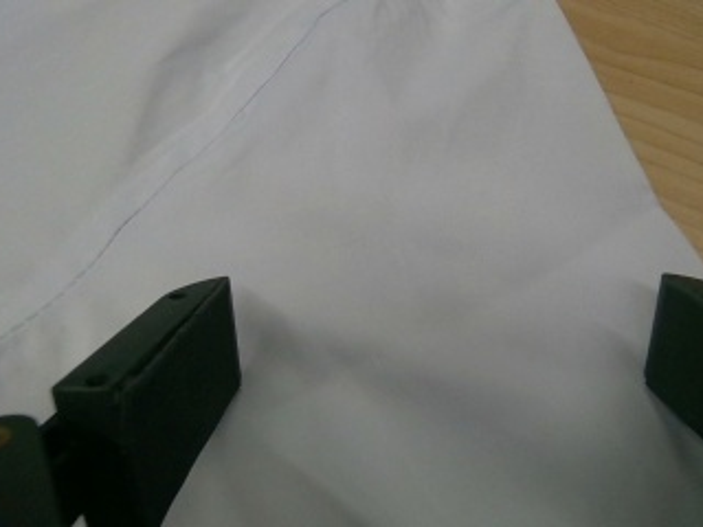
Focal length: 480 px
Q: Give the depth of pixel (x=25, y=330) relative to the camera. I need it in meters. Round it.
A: about 0.11 meters
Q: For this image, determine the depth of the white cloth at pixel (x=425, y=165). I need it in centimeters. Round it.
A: about 12 centimeters
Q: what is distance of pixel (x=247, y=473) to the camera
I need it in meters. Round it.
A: about 0.09 meters
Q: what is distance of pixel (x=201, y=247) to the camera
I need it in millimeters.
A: about 116 millimeters
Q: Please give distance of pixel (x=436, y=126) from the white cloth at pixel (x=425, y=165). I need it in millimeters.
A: about 14 millimeters
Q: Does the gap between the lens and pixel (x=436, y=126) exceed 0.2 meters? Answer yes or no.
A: no
